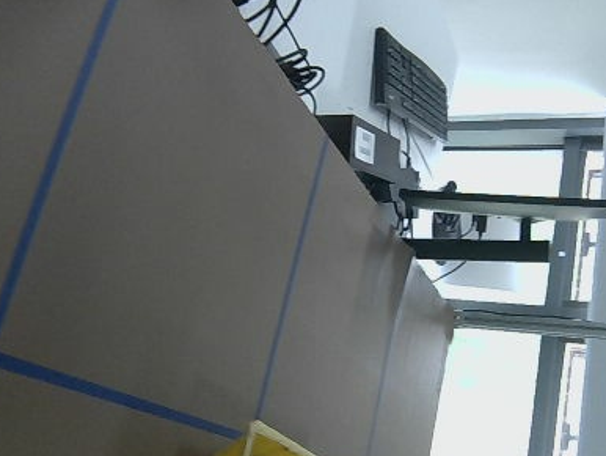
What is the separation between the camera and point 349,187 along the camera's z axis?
1.028m

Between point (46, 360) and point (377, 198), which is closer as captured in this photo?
point (46, 360)

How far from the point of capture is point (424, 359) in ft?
4.584

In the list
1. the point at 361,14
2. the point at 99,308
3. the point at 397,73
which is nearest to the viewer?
the point at 99,308

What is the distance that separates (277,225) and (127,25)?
0.307 metres

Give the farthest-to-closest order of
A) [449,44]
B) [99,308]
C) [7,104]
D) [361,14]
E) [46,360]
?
[449,44]
[361,14]
[99,308]
[46,360]
[7,104]

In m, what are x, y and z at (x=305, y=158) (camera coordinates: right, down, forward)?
(0.003, -0.086, 0.905)

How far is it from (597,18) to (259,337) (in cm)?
199.4

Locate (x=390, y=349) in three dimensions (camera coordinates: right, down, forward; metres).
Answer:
(0.147, 0.206, 1.217)

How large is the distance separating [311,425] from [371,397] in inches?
8.40

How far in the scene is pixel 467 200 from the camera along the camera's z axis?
1.107 meters

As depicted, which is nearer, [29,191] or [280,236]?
[29,191]

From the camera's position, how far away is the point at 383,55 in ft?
4.404

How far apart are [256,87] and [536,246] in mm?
710

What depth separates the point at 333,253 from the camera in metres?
0.995

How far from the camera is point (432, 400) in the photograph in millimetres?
1469

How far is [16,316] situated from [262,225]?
343 millimetres

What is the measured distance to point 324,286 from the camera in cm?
96.9

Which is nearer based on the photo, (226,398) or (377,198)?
(226,398)

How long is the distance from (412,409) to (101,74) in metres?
0.956

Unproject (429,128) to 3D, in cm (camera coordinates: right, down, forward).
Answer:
(28.0, -22.0, 161.2)

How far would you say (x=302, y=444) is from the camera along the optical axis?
3.060ft

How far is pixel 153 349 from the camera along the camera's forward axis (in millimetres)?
653
